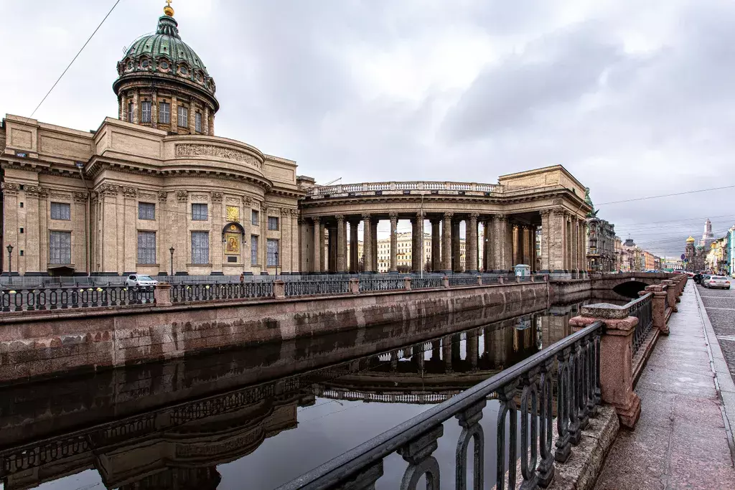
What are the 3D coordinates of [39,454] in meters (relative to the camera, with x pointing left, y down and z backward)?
(6.39, 4.09, -7.30)

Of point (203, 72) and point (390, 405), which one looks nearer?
point (390, 405)

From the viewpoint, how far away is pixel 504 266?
44062 millimetres

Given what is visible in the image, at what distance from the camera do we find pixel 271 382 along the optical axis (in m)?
11.5

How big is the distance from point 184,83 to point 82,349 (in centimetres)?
3270

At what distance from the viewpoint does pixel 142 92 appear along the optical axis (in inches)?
1398

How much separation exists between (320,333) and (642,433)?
1505 centimetres

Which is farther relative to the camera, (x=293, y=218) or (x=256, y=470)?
(x=293, y=218)

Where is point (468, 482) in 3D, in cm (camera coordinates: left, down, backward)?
(-161, 380, -599)

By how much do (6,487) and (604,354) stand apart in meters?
9.37

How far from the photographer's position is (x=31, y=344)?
10.9 metres

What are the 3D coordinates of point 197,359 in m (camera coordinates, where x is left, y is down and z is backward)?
(6.19, 4.16, -13.65)

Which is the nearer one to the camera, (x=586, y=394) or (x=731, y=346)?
(x=586, y=394)

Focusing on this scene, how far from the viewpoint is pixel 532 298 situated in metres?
34.8

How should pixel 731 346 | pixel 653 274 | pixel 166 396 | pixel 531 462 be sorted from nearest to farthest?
pixel 531 462 → pixel 731 346 → pixel 166 396 → pixel 653 274

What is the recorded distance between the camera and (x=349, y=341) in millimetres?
17141

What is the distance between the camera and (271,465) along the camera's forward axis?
272 inches

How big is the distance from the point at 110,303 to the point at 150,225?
16.6 meters

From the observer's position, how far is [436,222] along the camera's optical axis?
162 feet

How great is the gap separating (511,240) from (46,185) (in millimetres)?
46226

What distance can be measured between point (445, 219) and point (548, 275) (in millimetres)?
12348

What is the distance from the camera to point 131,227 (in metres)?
27.0

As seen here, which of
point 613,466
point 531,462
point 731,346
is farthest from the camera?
point 731,346
